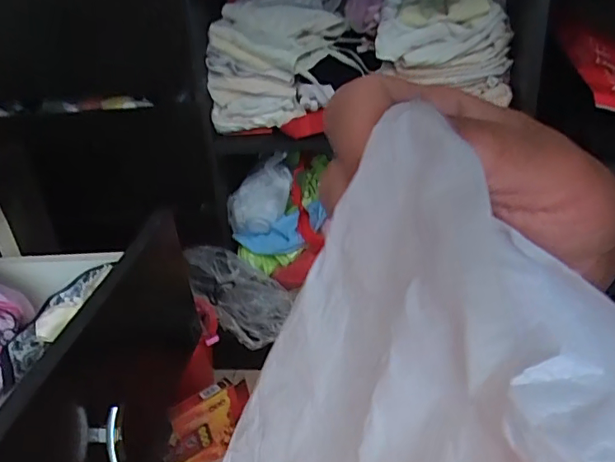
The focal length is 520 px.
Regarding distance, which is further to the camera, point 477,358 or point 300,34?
point 300,34

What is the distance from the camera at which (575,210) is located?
0.162m

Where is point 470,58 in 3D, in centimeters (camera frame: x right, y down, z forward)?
(24.7, -26.1, 81.1)

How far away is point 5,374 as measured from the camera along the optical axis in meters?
0.426

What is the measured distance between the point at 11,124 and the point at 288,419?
35.56 inches

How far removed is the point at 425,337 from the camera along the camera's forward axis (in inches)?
3.48

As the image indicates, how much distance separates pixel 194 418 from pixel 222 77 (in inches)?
20.16

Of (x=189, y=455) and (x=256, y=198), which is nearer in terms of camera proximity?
(x=189, y=455)

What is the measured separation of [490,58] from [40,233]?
67.3 centimetres

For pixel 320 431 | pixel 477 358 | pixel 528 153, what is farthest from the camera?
pixel 528 153

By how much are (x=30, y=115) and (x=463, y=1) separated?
27.64 inches

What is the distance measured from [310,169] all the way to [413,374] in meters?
0.902

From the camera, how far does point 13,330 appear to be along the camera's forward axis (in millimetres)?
445

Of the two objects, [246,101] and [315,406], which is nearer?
[315,406]

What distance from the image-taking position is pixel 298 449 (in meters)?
0.123

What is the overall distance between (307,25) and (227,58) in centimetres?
14.8

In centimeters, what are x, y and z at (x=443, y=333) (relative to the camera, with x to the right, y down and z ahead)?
(2.2, 1.7, 8.5)

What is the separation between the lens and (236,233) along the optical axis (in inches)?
36.95

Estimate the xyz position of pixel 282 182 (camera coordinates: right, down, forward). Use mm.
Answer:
(-45, -84, 924)

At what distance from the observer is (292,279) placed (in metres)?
0.927

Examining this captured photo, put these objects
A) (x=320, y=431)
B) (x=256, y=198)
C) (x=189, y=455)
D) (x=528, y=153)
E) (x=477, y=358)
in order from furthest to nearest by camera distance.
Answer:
1. (x=256, y=198)
2. (x=189, y=455)
3. (x=528, y=153)
4. (x=320, y=431)
5. (x=477, y=358)

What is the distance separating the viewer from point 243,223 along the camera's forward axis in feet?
3.071

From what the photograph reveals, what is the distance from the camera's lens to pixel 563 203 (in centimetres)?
16.0
